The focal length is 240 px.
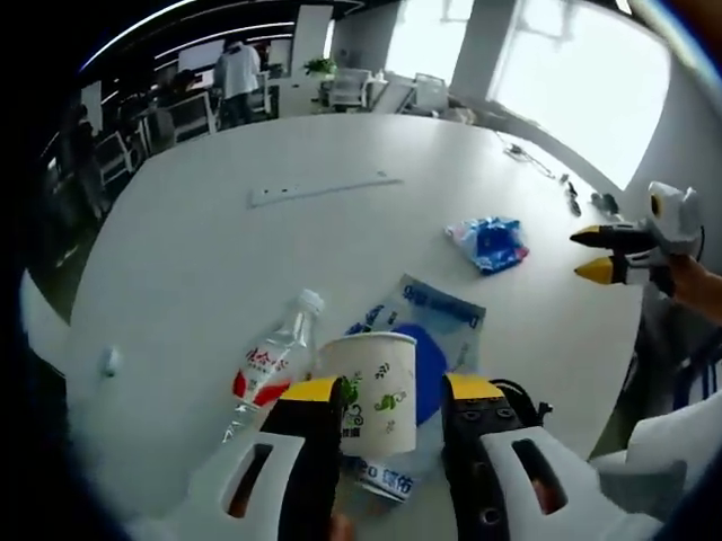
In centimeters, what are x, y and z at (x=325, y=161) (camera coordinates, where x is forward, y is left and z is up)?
(47.1, 12.9, 25.5)

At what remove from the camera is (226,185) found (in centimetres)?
37.3

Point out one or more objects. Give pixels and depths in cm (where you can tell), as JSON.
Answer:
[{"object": "white desk", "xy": [226, 260], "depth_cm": 26.3}, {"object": "paper cup", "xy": [372, 389], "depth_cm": 13.8}, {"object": "clear plastic water bottle", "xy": [272, 363]}, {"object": "flat blue-and-clear packet", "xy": [433, 321]}]

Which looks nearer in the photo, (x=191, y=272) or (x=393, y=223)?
(x=191, y=272)

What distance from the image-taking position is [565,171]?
3.497 ft

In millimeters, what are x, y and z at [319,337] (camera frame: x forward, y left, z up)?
(226, 64, -59)

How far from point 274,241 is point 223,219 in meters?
0.12

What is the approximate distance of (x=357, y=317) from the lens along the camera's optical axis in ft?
0.81

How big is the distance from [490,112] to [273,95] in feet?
7.74

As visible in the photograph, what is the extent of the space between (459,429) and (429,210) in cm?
37.9

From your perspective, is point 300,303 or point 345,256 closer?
point 300,303

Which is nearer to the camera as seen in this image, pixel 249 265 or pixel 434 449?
pixel 434 449

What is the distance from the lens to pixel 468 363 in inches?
8.67

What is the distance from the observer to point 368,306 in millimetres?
259

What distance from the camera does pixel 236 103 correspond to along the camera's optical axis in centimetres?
160.2

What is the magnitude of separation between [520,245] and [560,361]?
208mm

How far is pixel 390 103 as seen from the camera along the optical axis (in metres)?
1.30

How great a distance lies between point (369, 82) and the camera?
2.34 meters
